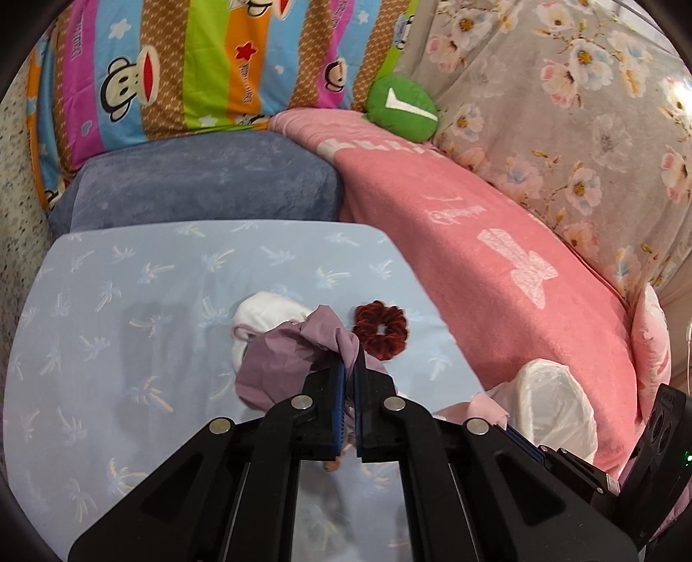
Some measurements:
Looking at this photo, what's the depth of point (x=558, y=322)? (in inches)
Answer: 16.5 in.
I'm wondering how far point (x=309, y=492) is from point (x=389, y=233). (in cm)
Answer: 54.1 cm.
